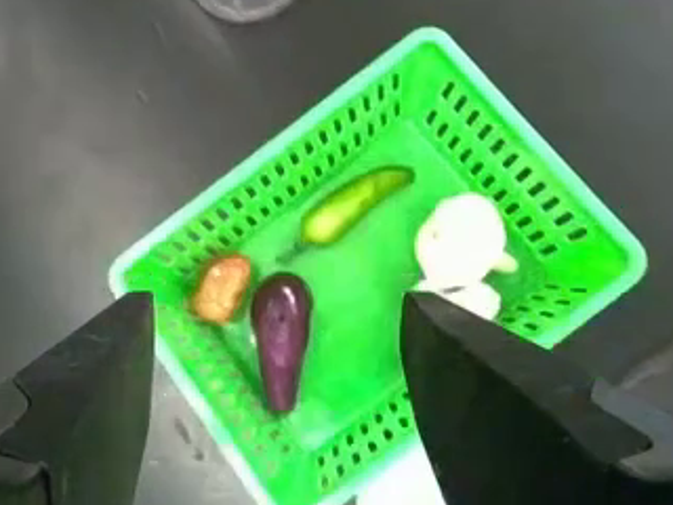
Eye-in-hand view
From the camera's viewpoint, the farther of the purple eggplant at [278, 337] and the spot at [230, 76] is the spot at [230, 76].
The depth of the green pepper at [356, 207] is 29 centimeters.
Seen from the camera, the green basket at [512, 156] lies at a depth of 26 centimeters.
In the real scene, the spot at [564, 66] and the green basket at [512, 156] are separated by 7 centimeters, point to point.
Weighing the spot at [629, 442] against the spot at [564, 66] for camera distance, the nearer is the spot at [629, 442].
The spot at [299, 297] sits 27 centimeters from the camera.
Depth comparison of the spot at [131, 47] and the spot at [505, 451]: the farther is the spot at [131, 47].
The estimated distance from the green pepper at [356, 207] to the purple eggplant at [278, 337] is 6 centimeters.
